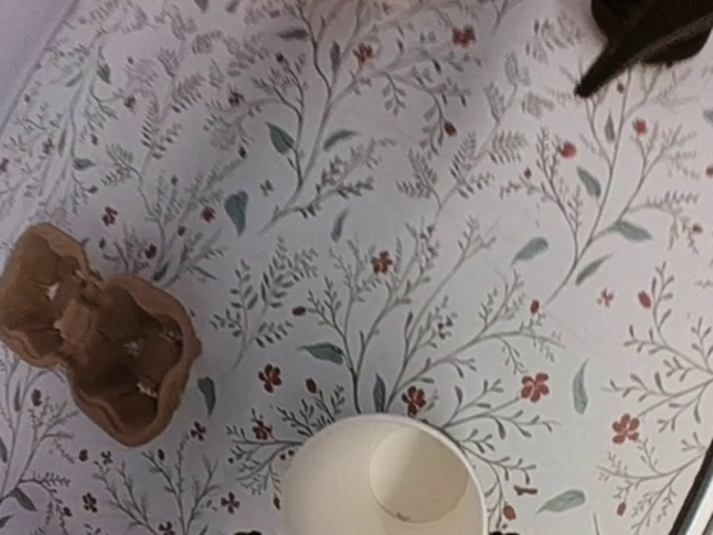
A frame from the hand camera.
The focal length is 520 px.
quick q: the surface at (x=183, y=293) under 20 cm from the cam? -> no
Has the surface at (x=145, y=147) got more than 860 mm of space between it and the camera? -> no
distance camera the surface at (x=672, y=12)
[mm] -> That's 126 mm.
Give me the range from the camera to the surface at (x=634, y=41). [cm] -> The depth is 14.2 cm.
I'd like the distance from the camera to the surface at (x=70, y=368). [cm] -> Around 33.1 cm.
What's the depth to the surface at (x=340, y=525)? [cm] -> It's 23.1 cm away.
